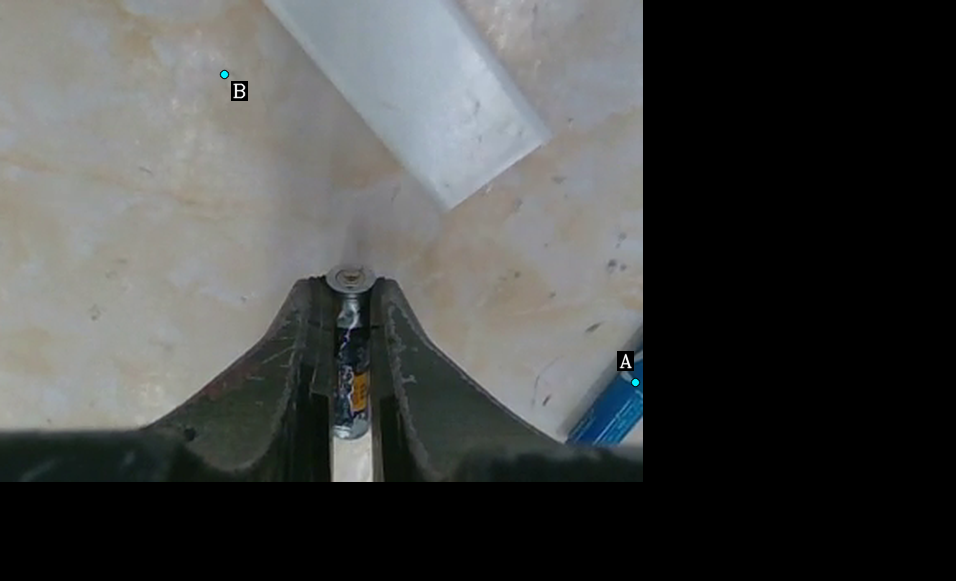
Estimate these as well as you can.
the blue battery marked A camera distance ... 0.17 metres
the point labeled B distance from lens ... 0.14 metres
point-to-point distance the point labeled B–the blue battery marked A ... 0.12 metres
